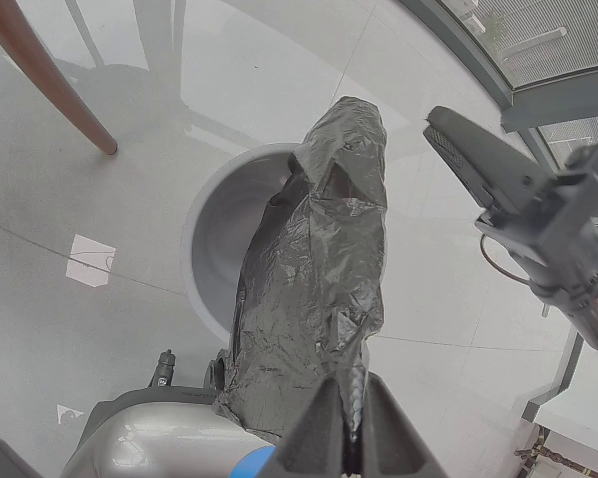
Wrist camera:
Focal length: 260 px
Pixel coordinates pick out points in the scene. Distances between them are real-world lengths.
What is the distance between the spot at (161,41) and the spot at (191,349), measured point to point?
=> 53.3 cm
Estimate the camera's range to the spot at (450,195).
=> 62.1 cm
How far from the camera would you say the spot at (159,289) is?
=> 39.7 cm
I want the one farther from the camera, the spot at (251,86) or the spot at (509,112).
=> The spot at (509,112)
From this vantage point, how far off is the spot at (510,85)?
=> 65.3 cm
